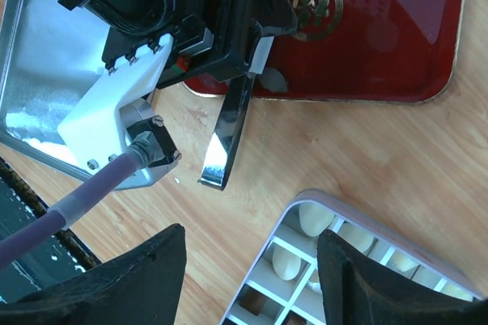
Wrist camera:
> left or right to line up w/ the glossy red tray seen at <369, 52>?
Right.
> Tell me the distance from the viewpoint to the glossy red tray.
30.3 centimeters.
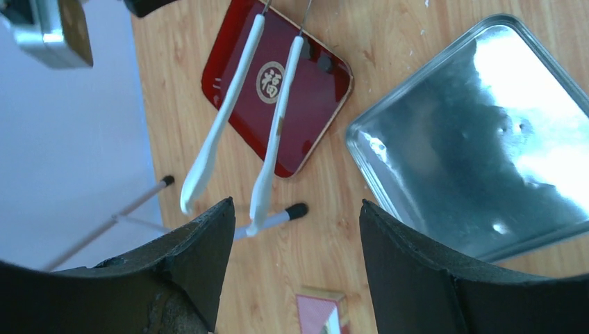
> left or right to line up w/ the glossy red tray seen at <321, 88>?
Right.
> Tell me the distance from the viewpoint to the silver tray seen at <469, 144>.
27.3 centimeters.
